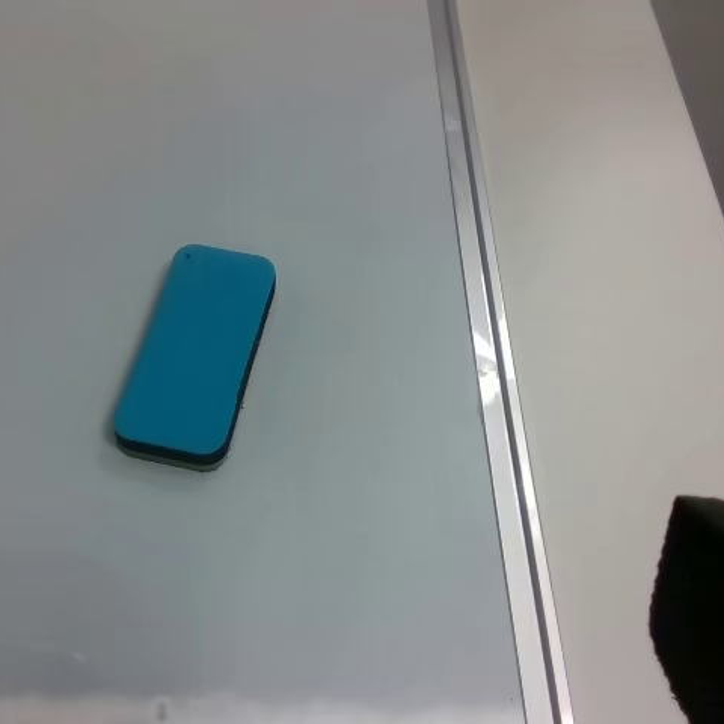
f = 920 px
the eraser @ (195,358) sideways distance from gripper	2.4 cm to the left
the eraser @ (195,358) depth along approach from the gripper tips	27.6 cm
